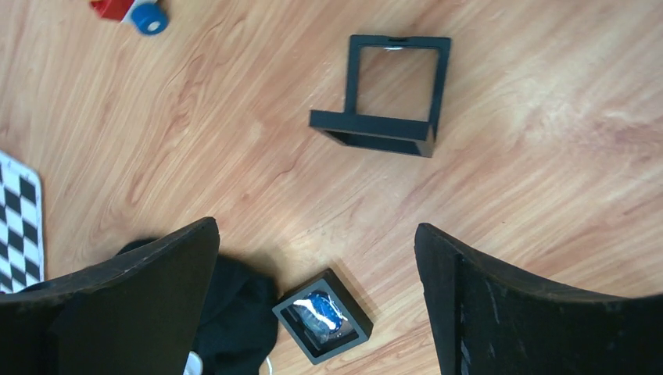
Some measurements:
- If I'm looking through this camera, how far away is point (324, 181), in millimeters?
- About 287 millimeters.
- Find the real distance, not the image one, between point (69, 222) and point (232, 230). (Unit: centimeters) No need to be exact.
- About 28 centimeters.
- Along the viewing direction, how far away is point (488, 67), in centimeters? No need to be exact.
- About 22 centimeters.
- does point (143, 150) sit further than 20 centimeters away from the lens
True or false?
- True.
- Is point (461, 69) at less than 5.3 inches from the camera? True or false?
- False.
